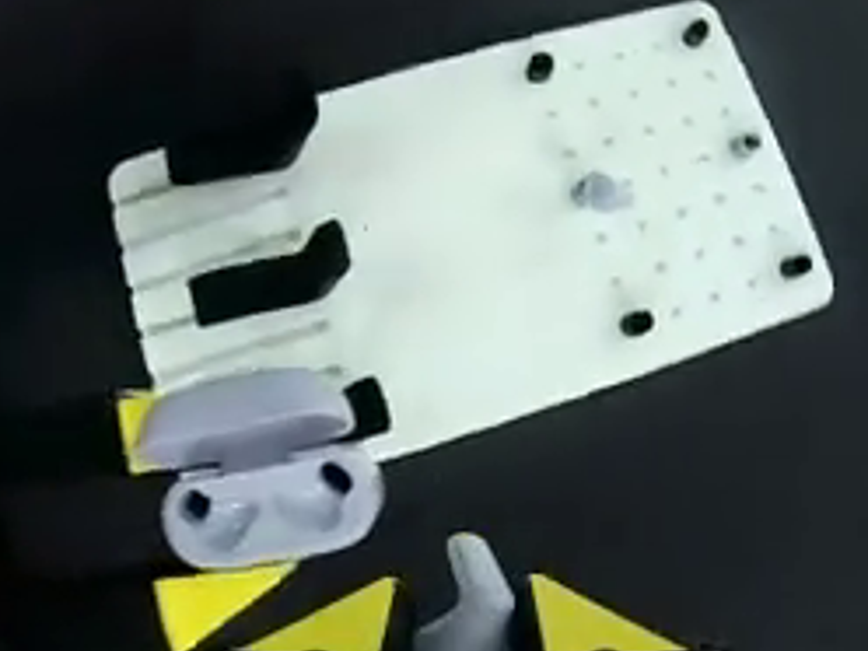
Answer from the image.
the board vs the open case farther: The board
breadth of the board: 159 millimeters
